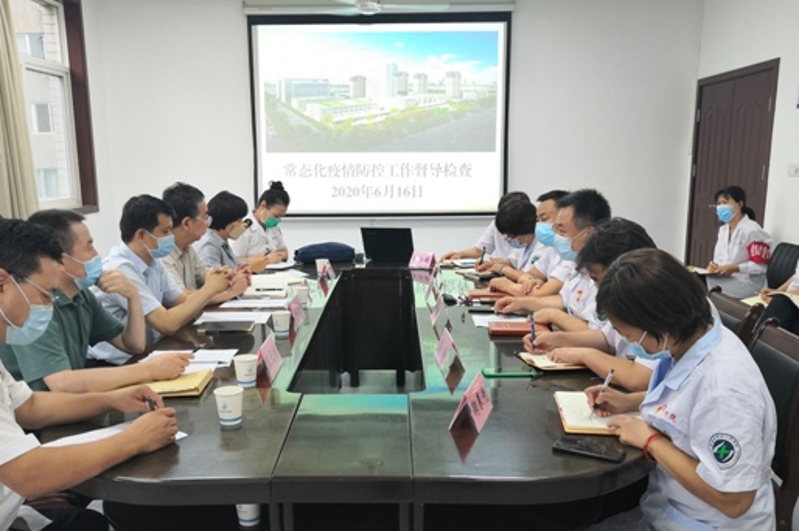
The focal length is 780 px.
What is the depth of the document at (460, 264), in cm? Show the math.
Endpoints: (438, 264), (476, 263)
Physical span ≈ 23.3 cm
Span in pixels = √((476 − 438)² + (264 − 263)²) = 38 px
Distance from the camera = focal length × physical span ÷ span in pixels = 780 × 23.3 ÷ 38 = 478.3 cm
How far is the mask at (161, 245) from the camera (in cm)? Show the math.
Endpoints: (147, 246), (175, 246)
Physical span ≈ 10.6 cm
Span in pixels = 175 − 147 = 28 px
Distance from the camera = focal length × physical span ÷ span in pixels = 780 × 10.6 ÷ 28 = 295.3 cm
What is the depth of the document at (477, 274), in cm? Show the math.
Endpoints: (455, 270), (493, 276)
Physical span ≈ 22.2 cm
Span in pixels = √((493 − 455)² + (276 − 270)²) = 38 px
Distance from the camera = focal length × physical span ÷ span in pixels = 780 × 22.2 ÷ 38 = 455.7 cm
